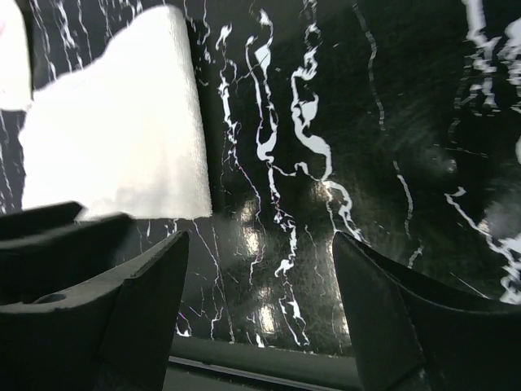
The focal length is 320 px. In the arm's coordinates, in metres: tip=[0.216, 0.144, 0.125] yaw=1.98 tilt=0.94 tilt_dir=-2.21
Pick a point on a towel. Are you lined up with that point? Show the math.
Towel: at (112, 136)
Going straight down, the gripper lands at: (344, 212)
Error right in the image: about -0.274 m
Error up in the image: about 0.072 m
Image right, in the arm's axes = (cos(yaw), sin(yaw)) = (cos(1.98), sin(1.98)) = (-0.398, 0.917)
Image up, in the arm's axes = (-sin(yaw), cos(yaw)) = (-0.917, -0.398)
Move = error right * image right + error up * image up = -0.274 * (-0.398, 0.917) + 0.072 * (-0.917, -0.398) = (0.043, -0.280) m
Target = tip + move = (0.216, 0.144) + (0.043, -0.280) = (0.259, -0.136) m
Length of the move = sqrt(0.043^2 + (-0.280)^2) = 0.283 m
Lined up (within 0.02 m)? 0.283 >= 0.02, so no
